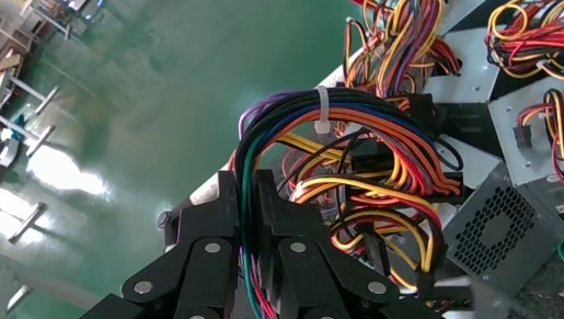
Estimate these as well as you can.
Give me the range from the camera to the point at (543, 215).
0.415 meters
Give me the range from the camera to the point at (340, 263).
0.120 meters
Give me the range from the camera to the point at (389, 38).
0.498 meters
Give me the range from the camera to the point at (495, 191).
0.409 meters
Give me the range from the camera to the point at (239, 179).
0.164 meters
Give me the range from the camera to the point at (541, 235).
0.463 meters
